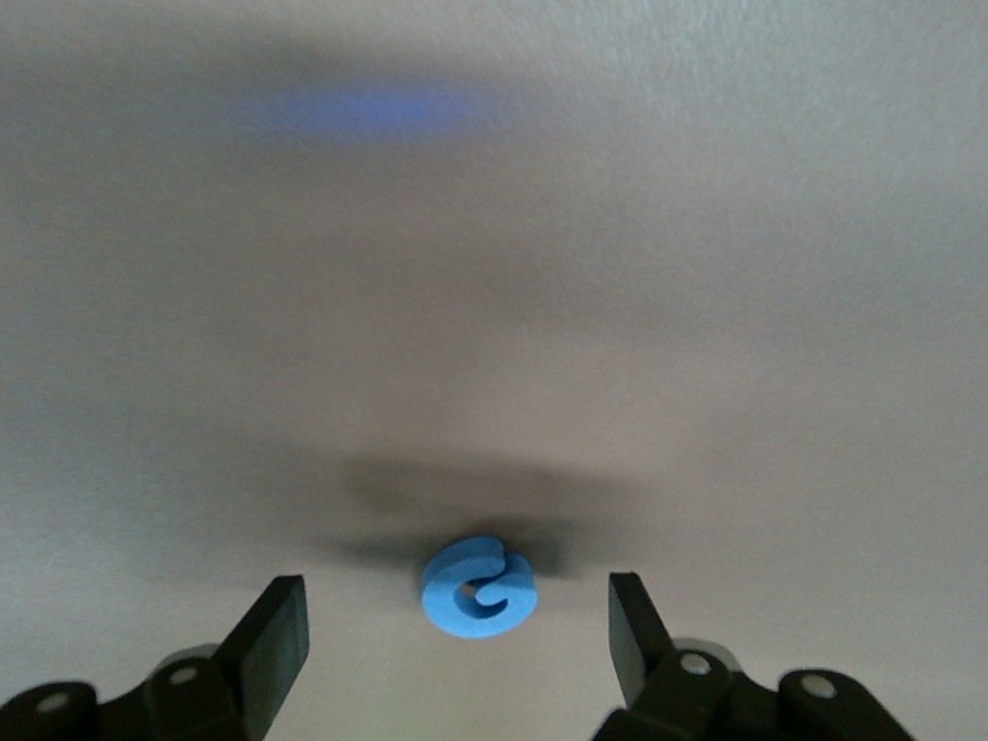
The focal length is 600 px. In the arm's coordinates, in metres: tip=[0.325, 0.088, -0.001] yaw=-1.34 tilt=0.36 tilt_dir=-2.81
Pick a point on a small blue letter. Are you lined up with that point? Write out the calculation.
Small blue letter: at (477, 587)
Going straight down, the gripper lands at: (458, 588)
Error right in the picture ≈ 0.006 m
Error up in the picture ≈ -0.001 m
Picture right, in the arm's axes = (cos(yaw), sin(yaw)) = (cos(-1.34), sin(-1.34)) = (0.229, -0.973)
Picture up, in the arm's axes = (-sin(yaw), cos(yaw)) = (0.973, 0.229)
Move = error right × picture right + error up × picture up = 0.006 × (0.229, -0.973) + (-0.001) × (0.973, 0.229) = (0.000, -0.006) m
New position = tip + move = (0.325, 0.088) + (0.000, -0.006) = (0.325, 0.082) m
Distance to move = √(0.000² + (-0.006)²) = 0.006 m
Lined up (within 0.02 m)? 0.006 < 0.02, so yes
